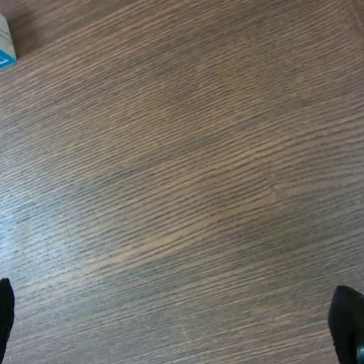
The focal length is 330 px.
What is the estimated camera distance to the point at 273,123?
0.624ft

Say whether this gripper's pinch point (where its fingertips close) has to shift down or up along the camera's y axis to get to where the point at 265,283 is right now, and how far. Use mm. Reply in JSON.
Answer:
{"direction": "down", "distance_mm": 23}

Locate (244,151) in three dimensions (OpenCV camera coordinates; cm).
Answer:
(3.6, -1.8, 19.1)

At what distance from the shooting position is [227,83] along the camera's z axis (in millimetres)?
195

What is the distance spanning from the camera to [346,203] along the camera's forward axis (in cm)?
18.3

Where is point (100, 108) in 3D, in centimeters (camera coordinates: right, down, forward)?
(-5.1, -4.6, 20.3)

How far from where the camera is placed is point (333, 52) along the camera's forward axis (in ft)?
0.62

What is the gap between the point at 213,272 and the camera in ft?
0.62

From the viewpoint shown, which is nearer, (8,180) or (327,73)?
(327,73)

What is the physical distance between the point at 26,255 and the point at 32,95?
103mm

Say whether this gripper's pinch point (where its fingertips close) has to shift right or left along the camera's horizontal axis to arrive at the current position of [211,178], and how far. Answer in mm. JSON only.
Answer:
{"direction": "right", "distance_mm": 20}

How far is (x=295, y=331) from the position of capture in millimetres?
183

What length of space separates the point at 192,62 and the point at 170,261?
0.393ft

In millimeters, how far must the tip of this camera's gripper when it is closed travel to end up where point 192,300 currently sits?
102

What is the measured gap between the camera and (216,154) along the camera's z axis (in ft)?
0.63

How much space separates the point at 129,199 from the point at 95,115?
2.24 inches

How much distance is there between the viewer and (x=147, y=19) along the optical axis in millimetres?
203

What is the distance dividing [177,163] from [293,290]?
9.7 centimetres

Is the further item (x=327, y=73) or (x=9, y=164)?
(x=9, y=164)

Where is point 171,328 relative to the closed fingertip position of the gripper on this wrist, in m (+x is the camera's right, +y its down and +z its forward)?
(-0.003, 0.051, 0.097)

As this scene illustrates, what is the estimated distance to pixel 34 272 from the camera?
204 mm

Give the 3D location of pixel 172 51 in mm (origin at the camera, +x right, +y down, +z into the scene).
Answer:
(-6, -80, 200)

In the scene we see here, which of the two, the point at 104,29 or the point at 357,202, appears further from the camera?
the point at 104,29

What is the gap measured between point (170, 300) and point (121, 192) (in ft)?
0.23

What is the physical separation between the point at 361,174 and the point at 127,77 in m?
0.15
